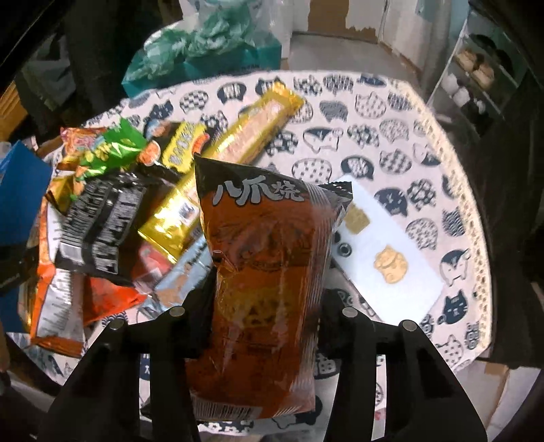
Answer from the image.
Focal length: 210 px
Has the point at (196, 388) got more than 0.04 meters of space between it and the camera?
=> yes
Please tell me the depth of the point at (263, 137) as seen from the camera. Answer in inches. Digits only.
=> 7.4
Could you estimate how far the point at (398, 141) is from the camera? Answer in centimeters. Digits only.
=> 20.4
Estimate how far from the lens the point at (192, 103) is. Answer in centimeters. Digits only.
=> 23.8
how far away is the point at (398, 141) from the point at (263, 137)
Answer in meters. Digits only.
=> 0.167
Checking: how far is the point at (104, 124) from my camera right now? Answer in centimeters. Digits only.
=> 24.0
